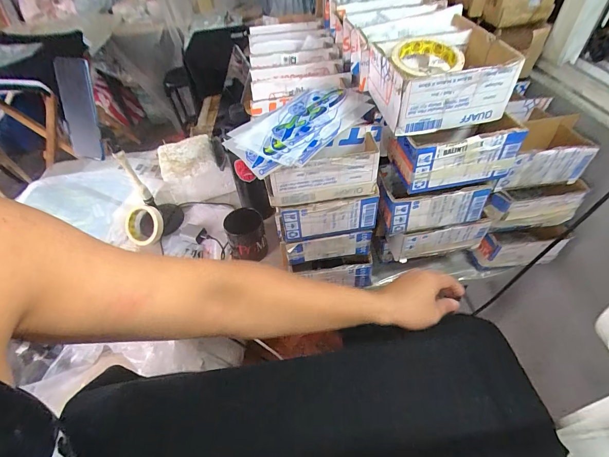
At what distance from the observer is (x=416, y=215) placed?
49.5 centimetres

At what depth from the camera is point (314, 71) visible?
59.7cm

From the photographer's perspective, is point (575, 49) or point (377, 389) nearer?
point (377, 389)

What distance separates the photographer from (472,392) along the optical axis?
1.236 feet

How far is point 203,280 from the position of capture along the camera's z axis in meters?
0.330

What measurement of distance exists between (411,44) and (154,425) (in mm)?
609

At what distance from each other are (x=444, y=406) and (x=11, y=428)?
1.317 ft

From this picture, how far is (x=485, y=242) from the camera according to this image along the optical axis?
1.964 ft

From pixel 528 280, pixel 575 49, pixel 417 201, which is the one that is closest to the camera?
pixel 417 201

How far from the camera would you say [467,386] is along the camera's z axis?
0.381 metres

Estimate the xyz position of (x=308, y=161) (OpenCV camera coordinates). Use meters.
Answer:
(0.005, -0.084, 0.399)

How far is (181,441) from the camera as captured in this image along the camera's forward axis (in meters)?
0.389

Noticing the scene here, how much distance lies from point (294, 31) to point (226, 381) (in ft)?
2.387

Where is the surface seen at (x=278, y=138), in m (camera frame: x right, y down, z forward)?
(-0.035, -0.121, 0.426)

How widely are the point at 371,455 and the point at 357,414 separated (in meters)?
0.044

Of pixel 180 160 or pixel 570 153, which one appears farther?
pixel 180 160

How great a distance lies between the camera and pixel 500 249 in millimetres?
590

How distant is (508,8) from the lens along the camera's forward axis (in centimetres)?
57.9

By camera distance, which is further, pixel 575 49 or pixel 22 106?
pixel 22 106

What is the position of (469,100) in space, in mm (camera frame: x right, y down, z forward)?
(208, -162, 401)

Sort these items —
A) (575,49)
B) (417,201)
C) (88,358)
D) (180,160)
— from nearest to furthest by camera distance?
(417,201), (575,49), (180,160), (88,358)

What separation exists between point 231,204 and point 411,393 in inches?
25.17

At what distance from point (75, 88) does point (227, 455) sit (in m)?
0.625
